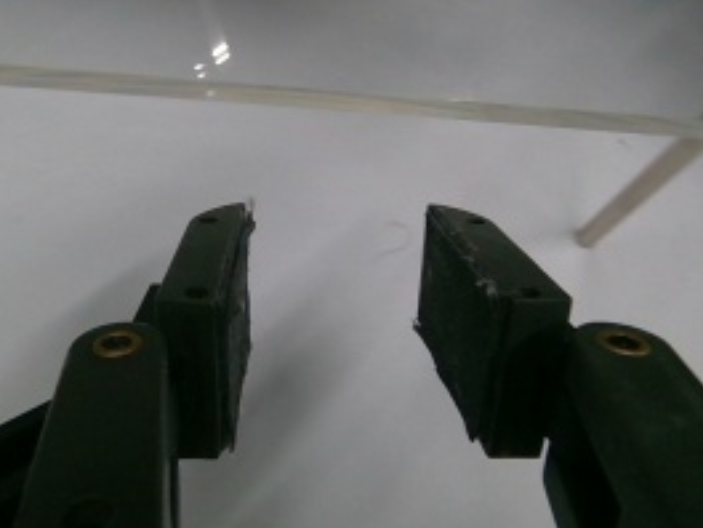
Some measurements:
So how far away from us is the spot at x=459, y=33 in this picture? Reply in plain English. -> The camera is 206 mm from the spot at x=459, y=33.
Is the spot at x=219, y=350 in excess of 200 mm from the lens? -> no
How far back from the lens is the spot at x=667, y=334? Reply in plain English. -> Maybe 173 mm.
